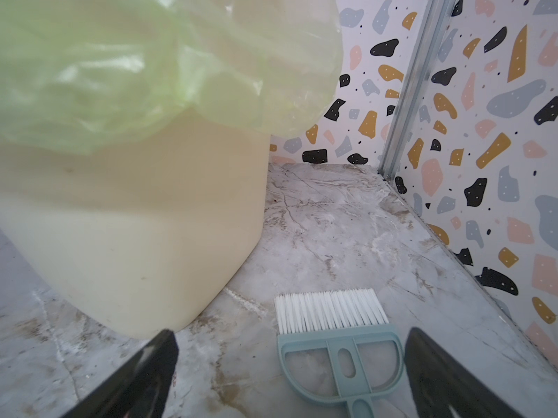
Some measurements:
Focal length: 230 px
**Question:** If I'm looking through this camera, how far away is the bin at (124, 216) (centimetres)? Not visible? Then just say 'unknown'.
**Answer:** 12.1

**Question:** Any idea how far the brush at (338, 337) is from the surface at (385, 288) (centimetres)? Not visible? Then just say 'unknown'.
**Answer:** 8.0

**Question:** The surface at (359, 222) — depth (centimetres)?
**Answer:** 34.1

